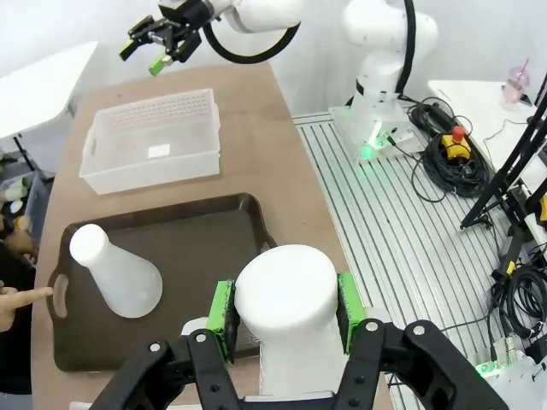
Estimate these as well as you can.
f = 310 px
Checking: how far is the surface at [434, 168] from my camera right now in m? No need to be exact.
0.83 meters
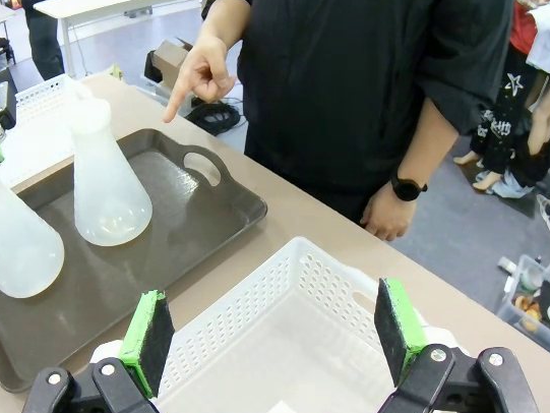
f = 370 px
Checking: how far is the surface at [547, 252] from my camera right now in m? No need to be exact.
1.75 meters
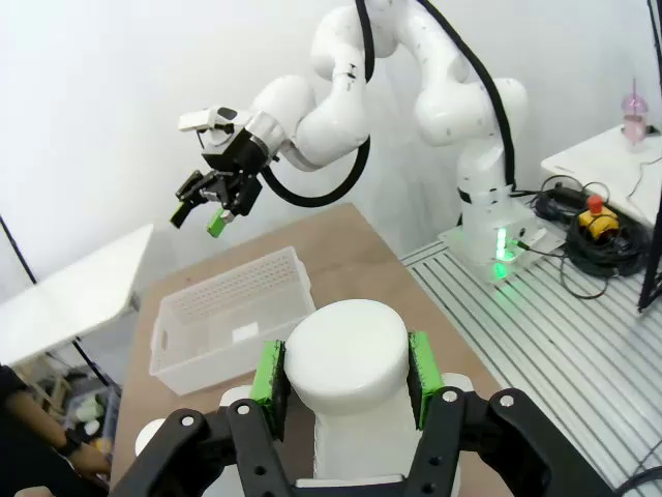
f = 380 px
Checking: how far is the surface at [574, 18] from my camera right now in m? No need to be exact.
1.02 meters
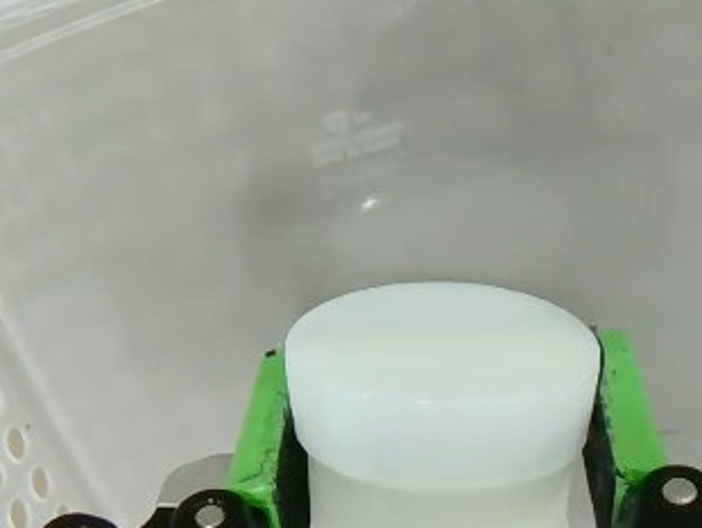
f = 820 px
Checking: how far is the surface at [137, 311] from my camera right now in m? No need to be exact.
0.18 meters
